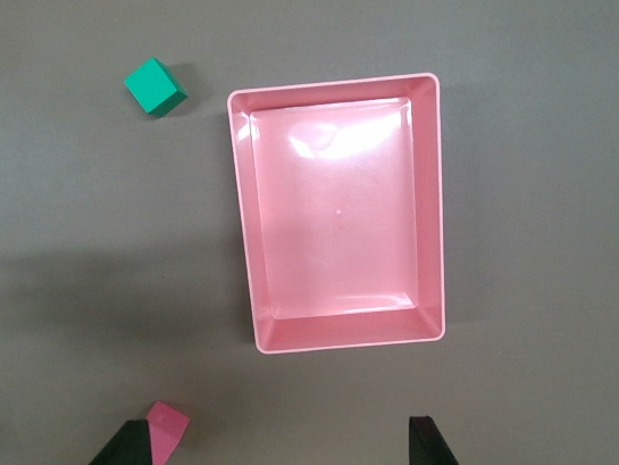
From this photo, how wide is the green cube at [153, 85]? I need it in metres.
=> 0.05 metres.
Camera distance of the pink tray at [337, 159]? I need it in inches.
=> 24 inches.
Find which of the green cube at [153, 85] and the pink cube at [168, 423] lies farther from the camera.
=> The pink cube.
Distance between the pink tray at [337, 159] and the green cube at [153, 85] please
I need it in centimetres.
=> 25 centimetres.
